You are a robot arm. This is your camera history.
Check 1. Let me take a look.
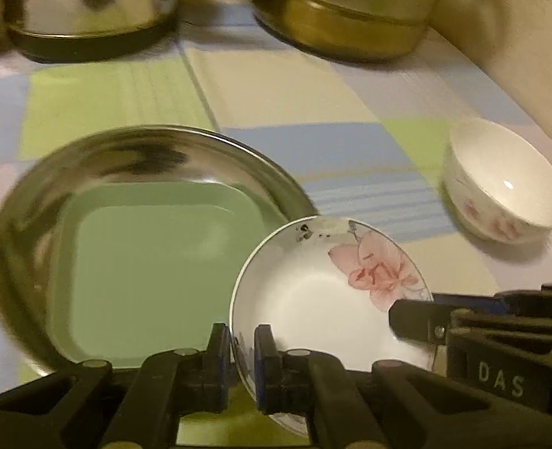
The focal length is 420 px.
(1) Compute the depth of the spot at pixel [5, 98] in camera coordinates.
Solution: 13.7 inches
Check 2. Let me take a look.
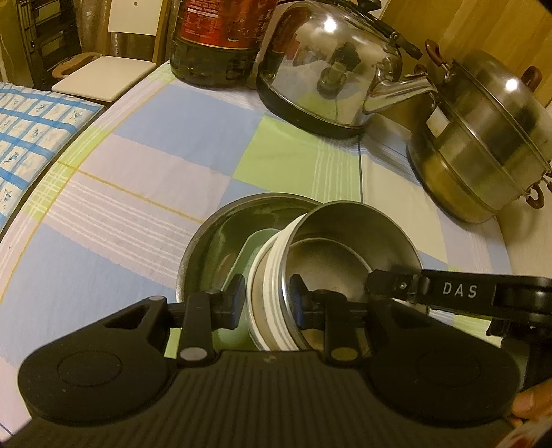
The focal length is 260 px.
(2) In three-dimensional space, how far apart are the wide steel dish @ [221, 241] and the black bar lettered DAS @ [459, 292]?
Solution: 7.4 inches
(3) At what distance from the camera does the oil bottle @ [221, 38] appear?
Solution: 12.5 inches
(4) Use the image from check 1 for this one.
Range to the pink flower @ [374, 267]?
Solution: 8.0 inches
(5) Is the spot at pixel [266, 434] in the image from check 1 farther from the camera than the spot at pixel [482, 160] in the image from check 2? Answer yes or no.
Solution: No
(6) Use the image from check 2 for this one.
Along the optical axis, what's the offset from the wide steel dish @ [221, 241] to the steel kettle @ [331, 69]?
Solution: 4.0 inches
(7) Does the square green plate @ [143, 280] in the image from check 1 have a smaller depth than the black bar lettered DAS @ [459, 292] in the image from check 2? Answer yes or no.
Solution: No
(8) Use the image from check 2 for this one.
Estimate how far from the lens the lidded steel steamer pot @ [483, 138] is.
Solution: 11.3 inches
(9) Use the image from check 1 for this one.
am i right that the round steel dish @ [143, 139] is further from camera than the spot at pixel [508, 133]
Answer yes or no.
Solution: No
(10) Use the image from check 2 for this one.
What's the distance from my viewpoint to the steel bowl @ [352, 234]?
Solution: 7.4 inches
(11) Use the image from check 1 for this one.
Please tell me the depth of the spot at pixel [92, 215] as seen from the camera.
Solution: 11.0 inches
